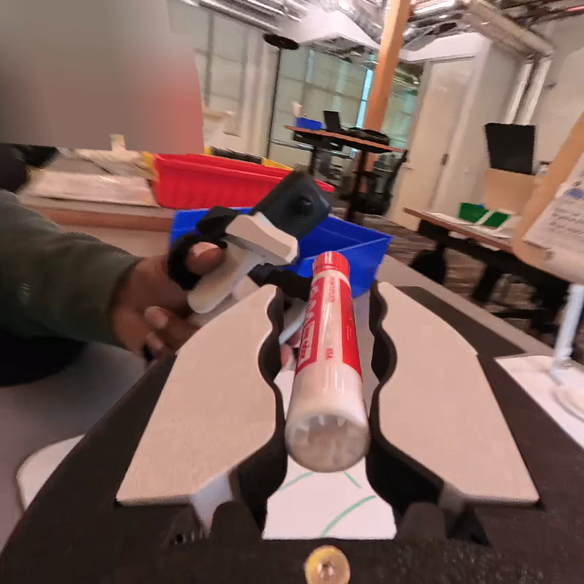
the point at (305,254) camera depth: 73.9 cm
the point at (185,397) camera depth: 8.3 cm
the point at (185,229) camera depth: 53.3 cm
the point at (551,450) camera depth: 6.4 cm
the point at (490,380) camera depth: 8.0 cm
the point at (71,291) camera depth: 28.9 cm
